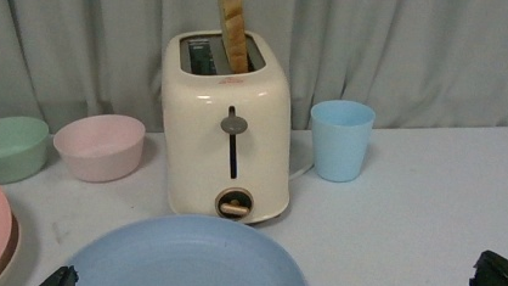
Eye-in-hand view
[request] Tool tip moves 0.6 m along its heading. Still short of the cream toaster afterwards? Answer in JSON.
[reply] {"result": false}
